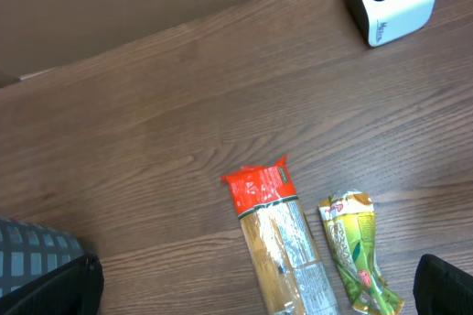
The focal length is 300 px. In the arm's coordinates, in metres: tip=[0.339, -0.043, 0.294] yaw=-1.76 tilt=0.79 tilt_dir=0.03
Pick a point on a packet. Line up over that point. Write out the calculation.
Packet: pixel (294, 282)
Going straight down, the gripper lands at: (301, 263)
Error right in the image ≈ -0.008 m
Error up in the image ≈ -0.021 m
Image right, in the arm's axes = (cos(yaw), sin(yaw)) = (cos(-1.76), sin(-1.76)) = (-0.188, -0.982)
Image up, in the arm's axes = (-sin(yaw), cos(yaw)) = (0.982, -0.188)
Move = error right × image right + error up × image up = -0.008 × (-0.188, -0.982) + (-0.021) × (0.982, -0.188) = (-0.019, 0.012) m
Goal = tip + move = (0.339, -0.043) + (-0.019, 0.012) = (0.320, -0.031) m
Length of the move = √((-0.019)² + 0.012²) = 0.022 m
Lined up before the move (within 0.02 m)? 0.022 ≥ 0.02, so no
